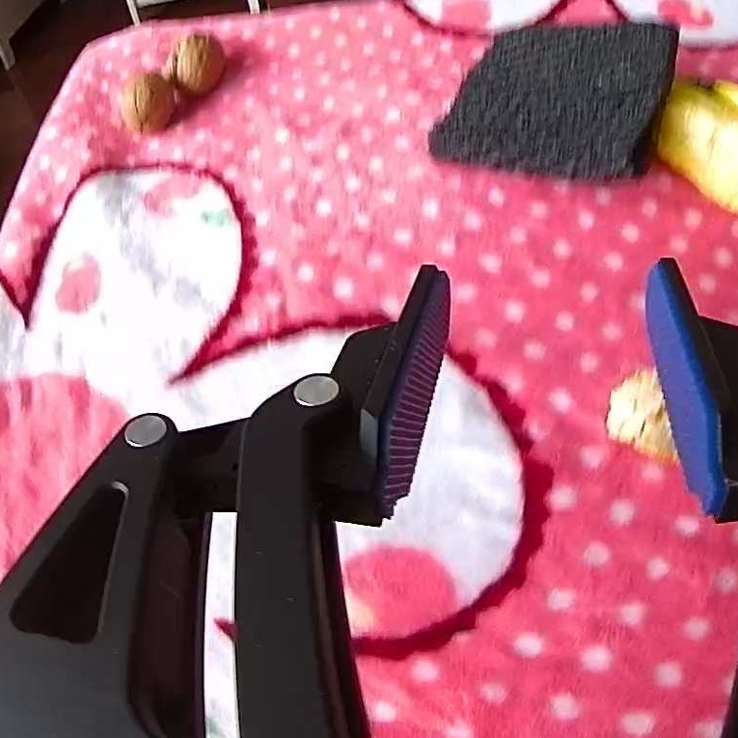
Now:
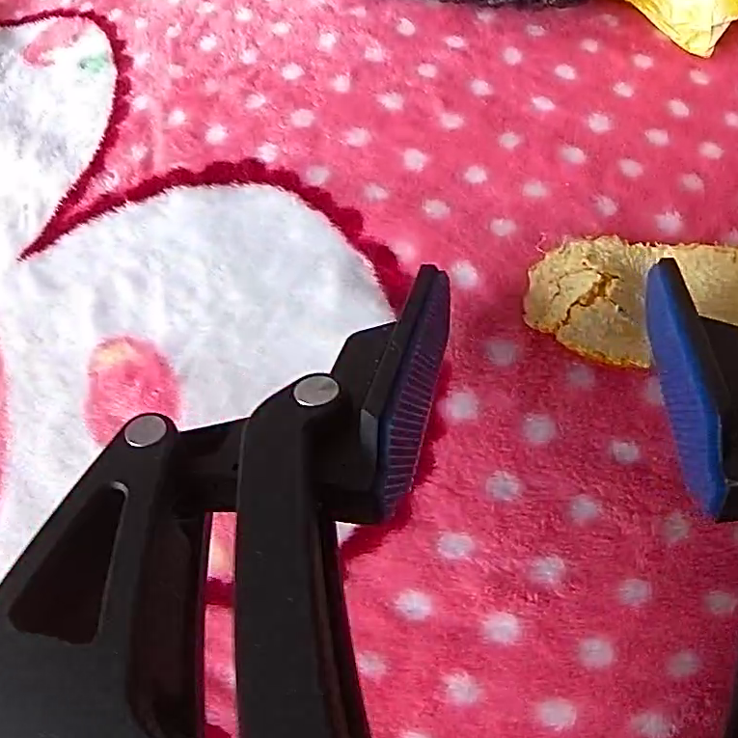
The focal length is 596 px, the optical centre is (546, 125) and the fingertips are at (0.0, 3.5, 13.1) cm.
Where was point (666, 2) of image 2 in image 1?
[710, 169]
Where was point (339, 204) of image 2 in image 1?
[456, 347]
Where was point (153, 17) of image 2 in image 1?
[268, 179]
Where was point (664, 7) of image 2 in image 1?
[708, 173]
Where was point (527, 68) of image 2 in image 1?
[598, 231]
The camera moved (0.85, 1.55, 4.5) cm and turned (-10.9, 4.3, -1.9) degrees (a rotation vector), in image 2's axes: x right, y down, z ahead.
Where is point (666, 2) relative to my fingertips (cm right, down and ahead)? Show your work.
Match in image 1: (710, 169)
Lens distortion: too large to triangulate
Estimated depth ≈ 19.7 cm
Right of the camera ≈ 4.1 cm
Down from the camera ≈ -4.2 cm
From the fingertips = (right, down, depth) − fingertips = (4.1, -4.2, 19.7) − (0.0, 3.5, 13.1) = (4.1, -7.7, 6.6) cm
Between the fingers? no
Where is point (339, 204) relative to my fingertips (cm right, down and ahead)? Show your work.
Match in image 1: (456, 347)
Lens distortion: small
Without the rotation = (456, 347) rotated by (10.9, -4.3, 1.9) degrees = (410, 224)
Shift in x = 410 − 339 = 71 px
Pixels from centre = 410 − 546 = -136 px
Depth = (focal length × move right − pixels from centre × move ahead) / shift = (596 × 0.85 − (-136) × 4.5) / 71 = (506.6 − (-612)) / 71 = 1118.6 / 71 = 15.8 cm
Right of the camera ≈ -5.8 cm
Down from the camera ≈ 2.2 cm
From the fingertips = (right, down, depth) − fingertips = (-5.8, 2.2, 15.8) − (0.0, 3.5, 13.1) = (-5.8, -1.3, 2.7) cm
Between the fingers? no
